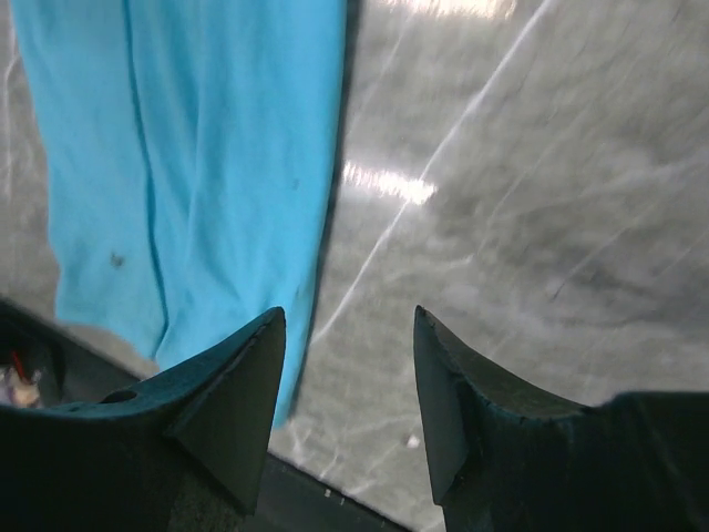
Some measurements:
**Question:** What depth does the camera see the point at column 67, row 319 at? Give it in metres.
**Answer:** 0.354 m.

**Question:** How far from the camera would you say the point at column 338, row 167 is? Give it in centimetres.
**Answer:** 20.9 cm.

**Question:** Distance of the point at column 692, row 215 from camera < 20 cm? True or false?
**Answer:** True.

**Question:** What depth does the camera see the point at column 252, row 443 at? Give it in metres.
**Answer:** 0.105 m.

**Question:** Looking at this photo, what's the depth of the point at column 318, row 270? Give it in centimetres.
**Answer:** 23.7 cm.

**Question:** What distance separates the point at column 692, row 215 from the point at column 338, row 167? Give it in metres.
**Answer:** 0.144 m.

